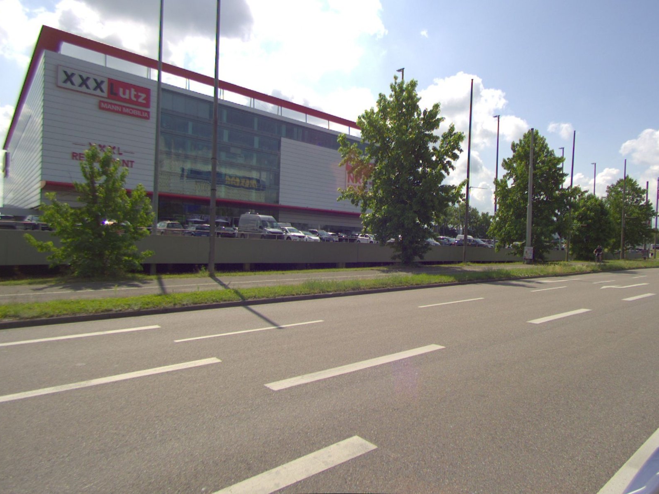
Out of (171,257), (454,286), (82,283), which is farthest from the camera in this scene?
(171,257)

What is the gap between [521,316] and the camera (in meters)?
8.58

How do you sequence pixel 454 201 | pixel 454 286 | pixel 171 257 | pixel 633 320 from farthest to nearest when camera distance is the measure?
1. pixel 454 201
2. pixel 171 257
3. pixel 454 286
4. pixel 633 320

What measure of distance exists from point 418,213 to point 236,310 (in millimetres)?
14753

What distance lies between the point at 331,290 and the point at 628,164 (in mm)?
49086

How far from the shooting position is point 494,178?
35.1m

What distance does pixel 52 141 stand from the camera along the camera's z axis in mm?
60428

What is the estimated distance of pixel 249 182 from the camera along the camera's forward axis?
264 feet

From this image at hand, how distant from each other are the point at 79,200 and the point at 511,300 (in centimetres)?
1362

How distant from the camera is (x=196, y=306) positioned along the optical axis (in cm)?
942

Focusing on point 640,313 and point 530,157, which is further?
point 530,157

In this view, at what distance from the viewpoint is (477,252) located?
37.1 meters

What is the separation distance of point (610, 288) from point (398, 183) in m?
10.6

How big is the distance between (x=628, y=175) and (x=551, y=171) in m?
22.8

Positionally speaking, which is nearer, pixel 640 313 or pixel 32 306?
pixel 32 306

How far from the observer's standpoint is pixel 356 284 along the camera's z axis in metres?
12.8

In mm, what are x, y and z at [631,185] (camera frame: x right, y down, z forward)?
(37047, -7196, 48675)

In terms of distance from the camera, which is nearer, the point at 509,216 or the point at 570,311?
the point at 570,311

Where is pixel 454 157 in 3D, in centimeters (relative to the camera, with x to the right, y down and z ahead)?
(704, -485, 2277)

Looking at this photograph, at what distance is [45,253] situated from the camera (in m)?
16.4

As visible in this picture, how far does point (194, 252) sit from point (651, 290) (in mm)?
18956

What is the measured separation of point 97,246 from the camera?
13.2 m

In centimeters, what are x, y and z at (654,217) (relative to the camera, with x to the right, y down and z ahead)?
(3873, -330, 4716)
